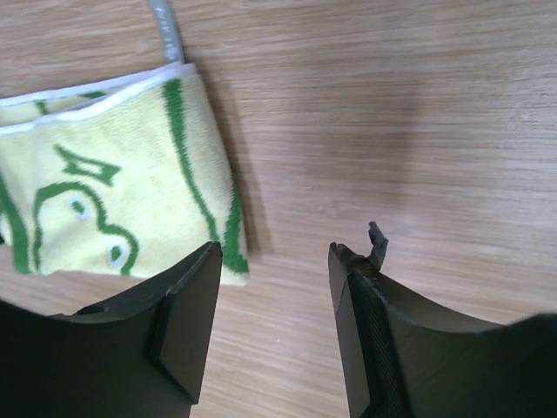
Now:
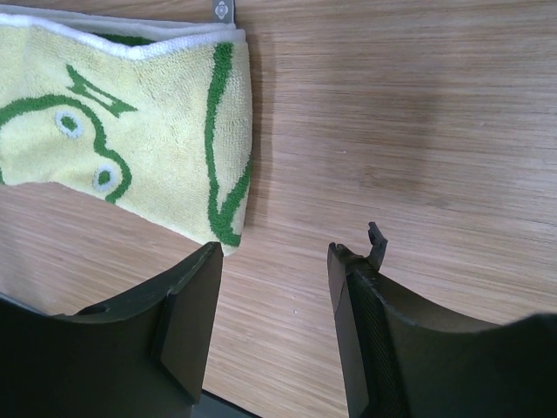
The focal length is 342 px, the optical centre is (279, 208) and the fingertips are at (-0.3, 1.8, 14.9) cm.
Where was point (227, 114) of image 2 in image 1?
[196, 146]
